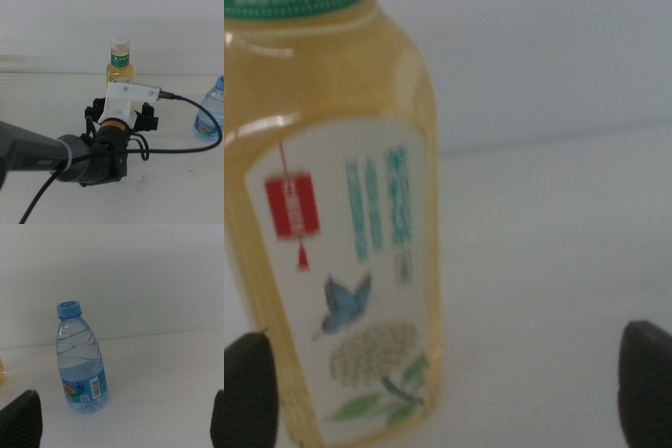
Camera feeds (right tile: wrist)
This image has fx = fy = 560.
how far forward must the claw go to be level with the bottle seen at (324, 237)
4.4 cm more.
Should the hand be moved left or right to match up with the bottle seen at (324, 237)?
Should be left.
